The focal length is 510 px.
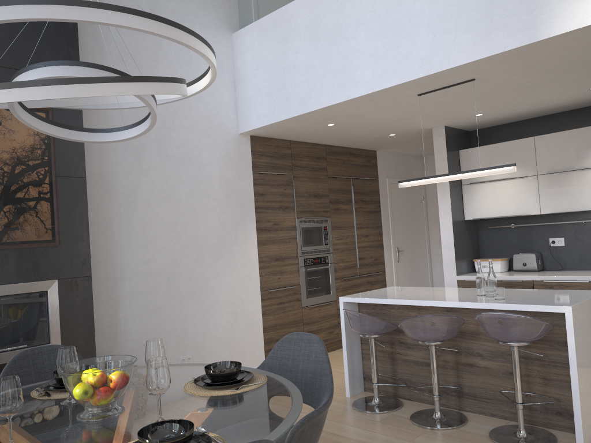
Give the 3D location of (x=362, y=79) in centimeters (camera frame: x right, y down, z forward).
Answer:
(55, -116, 416)

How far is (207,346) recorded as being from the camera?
4.83 metres

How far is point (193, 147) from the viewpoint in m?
4.89

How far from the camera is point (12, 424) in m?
1.85

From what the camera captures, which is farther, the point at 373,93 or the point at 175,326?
the point at 175,326

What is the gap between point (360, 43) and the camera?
4.16 metres

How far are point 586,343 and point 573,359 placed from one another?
8.7 inches

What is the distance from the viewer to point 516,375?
10.7 feet

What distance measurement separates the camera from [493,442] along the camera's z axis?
10.7 ft

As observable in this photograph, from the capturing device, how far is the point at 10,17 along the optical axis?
1.45 metres

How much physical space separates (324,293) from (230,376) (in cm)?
723

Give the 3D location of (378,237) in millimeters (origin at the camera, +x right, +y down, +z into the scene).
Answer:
(1113, 213, 6876)

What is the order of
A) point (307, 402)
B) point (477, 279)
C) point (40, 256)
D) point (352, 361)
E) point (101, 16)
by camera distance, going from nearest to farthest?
point (101, 16) < point (307, 402) < point (40, 256) < point (477, 279) < point (352, 361)

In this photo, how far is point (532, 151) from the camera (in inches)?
206

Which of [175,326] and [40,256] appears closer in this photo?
[40,256]

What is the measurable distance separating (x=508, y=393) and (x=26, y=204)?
3.58m

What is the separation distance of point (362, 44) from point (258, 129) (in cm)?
145

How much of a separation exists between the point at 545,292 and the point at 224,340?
288cm

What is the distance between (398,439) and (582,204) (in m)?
3.05

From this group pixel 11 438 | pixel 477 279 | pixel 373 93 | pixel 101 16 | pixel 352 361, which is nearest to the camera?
pixel 101 16

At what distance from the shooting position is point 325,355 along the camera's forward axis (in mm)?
2429

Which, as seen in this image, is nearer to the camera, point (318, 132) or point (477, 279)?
point (477, 279)

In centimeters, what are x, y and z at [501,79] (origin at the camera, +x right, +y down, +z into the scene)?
(160, -111, 398)
